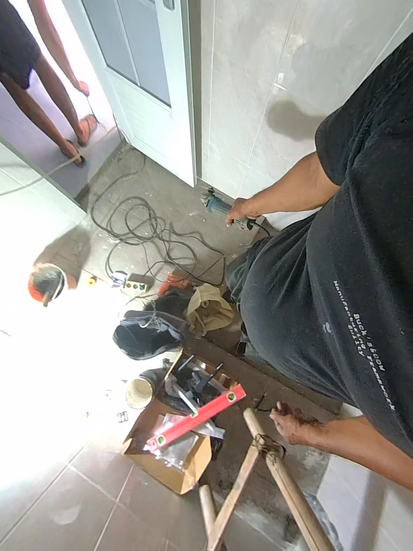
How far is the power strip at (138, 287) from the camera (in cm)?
129.3
